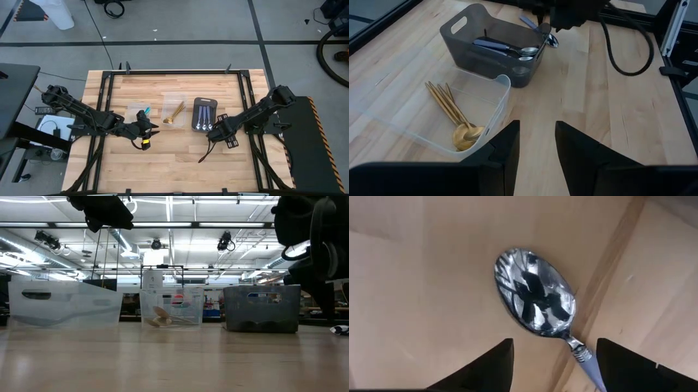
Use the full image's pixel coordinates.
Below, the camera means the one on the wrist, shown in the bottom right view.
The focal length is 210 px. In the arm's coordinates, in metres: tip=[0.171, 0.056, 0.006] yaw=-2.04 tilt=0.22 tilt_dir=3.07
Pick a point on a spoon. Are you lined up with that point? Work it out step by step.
Spoon: at (534, 298)
Where the gripper would land: (555, 331)
Offset right in the image ≈ -0.012 m
Offset up in the image ≈ 0.021 m
Image right, in the arm's axes = (cos(yaw), sin(yaw)) = (cos(-2.04), sin(-2.04)) = (-0.452, -0.892)
Image up, in the arm's axes = (-sin(yaw), cos(yaw)) = (0.892, -0.452)
Move = offset right · image right + offset up · image up = -0.012 · (-0.452, -0.892) + 0.021 · (0.892, -0.452) = (0.024, 0.001) m
Target = tip + move = (0.171, 0.056) + (0.024, 0.001) = (0.195, 0.057) m
Distance to move = √(0.024² + 0.001²) = 0.024 m
Lined up (within 0.02 m)? 0.024 ≥ 0.02, so no
